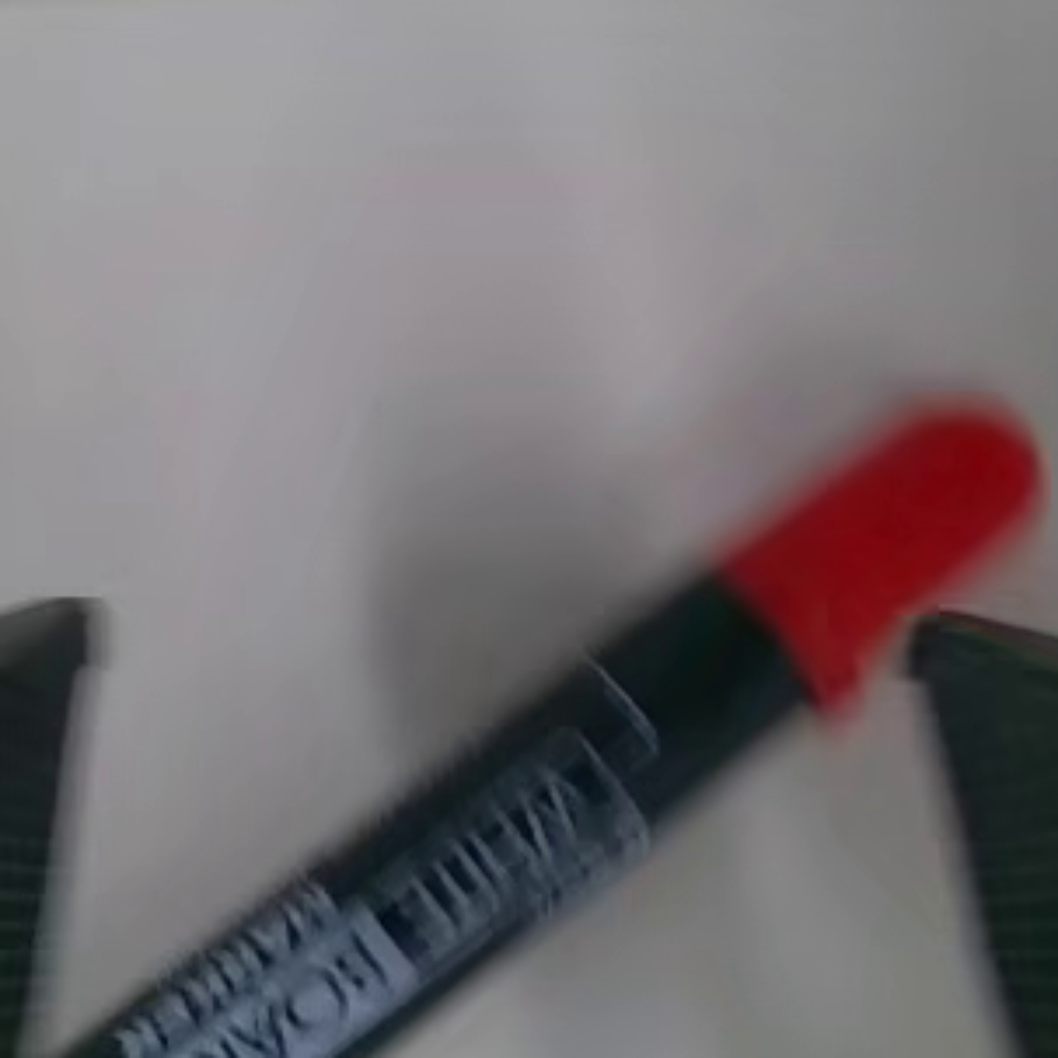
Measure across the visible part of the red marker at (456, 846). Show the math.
Physical size ≈ 1.6 cm
Edge pixels: (414, 793), (530, 941)
Apparent size = √((530 − 414)² + (941 − 793)²) = 188 px
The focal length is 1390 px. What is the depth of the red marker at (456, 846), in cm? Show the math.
Depth = focal length × physical size ÷ apparent size = 1390 × 1.6 ÷ 188 = 11.8 cm
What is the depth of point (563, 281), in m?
0.144
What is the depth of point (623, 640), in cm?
12.1
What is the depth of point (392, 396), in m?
0.143
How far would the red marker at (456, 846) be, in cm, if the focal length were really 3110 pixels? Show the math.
Depth = focal length × physical size ÷ apparent size = 3110 × 1.6 ÷ 188 = 26.5 cm
